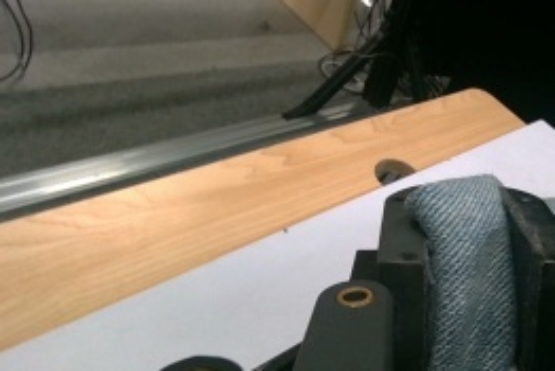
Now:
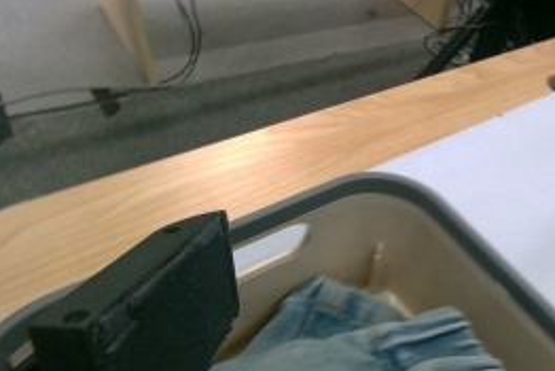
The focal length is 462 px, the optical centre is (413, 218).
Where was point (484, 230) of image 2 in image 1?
out of view
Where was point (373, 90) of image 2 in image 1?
[254, 113]
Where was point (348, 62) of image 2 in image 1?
[229, 79]
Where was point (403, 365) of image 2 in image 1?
out of view
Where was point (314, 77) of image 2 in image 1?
[186, 93]
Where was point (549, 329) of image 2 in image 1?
out of view
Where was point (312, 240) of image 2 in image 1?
out of view
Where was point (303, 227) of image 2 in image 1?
out of view
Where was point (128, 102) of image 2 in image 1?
out of view
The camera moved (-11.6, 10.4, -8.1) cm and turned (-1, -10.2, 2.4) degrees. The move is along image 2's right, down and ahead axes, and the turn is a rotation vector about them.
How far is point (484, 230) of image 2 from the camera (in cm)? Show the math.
In image 1: out of view, so can't triangulate
Depth by eye ~ 34.4 cm
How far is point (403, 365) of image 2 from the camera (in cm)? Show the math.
In image 1: out of view, so can't triangulate
Depth by eye ~ 18.6 cm
